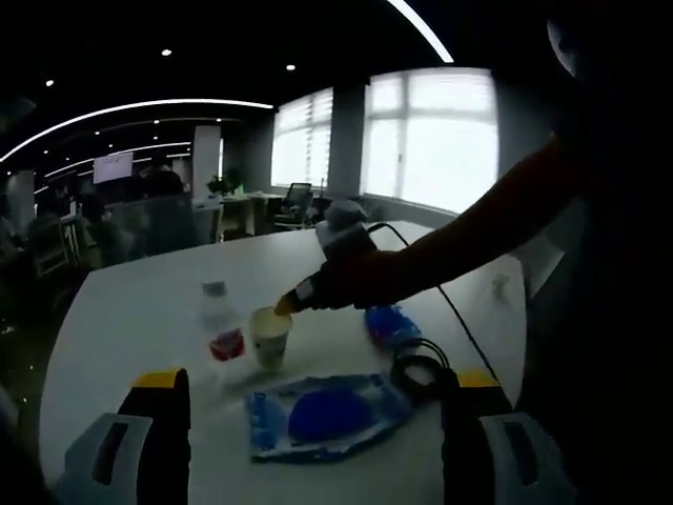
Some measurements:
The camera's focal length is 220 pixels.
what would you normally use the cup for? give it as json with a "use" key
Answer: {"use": "holding drinks"}
Say which is more distant from the camera: the red label seen at [226, 344] or the white tabletop seen at [136, 305].
Answer: white tabletop
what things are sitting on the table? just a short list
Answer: a bottle, a cup, two blue packets and a black cable
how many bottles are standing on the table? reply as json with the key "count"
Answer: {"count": 1}
